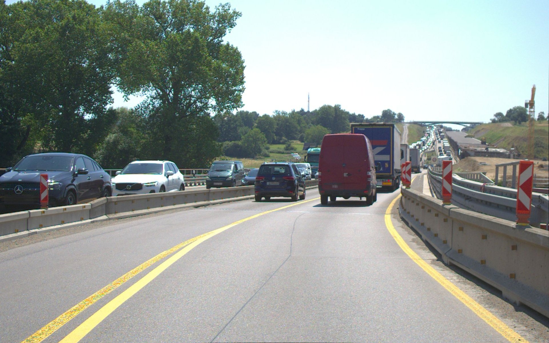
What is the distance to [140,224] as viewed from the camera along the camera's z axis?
76.4 ft

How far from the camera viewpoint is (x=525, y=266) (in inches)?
410

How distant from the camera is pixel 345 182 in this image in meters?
35.3

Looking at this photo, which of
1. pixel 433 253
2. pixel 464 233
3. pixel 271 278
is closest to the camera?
pixel 271 278

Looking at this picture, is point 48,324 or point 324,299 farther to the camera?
point 324,299

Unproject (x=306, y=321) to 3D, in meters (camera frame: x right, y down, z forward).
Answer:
(0.31, 1.41, 9.08)

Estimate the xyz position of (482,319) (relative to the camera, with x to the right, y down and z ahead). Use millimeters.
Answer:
(2023, 1458, 9456)

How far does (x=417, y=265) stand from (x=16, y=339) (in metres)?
7.49

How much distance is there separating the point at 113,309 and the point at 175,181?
2462 cm

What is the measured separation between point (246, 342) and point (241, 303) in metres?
2.29

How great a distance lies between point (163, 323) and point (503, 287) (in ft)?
13.5

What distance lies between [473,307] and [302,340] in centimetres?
281

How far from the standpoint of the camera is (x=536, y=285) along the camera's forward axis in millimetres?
10036

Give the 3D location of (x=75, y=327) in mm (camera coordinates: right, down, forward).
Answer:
(-1790, 1435, 8879)

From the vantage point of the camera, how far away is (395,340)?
326 inches

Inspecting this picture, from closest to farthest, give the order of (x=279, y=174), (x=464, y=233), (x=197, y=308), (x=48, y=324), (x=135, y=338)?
(x=135, y=338) → (x=48, y=324) → (x=197, y=308) → (x=464, y=233) → (x=279, y=174)

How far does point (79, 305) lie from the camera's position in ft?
33.3

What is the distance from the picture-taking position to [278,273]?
1290 cm

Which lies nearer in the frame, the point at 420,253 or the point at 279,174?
the point at 420,253

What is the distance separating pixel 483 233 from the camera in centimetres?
1272

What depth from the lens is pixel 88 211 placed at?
21.8 meters

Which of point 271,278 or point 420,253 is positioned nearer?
point 271,278

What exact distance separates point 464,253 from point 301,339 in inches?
219
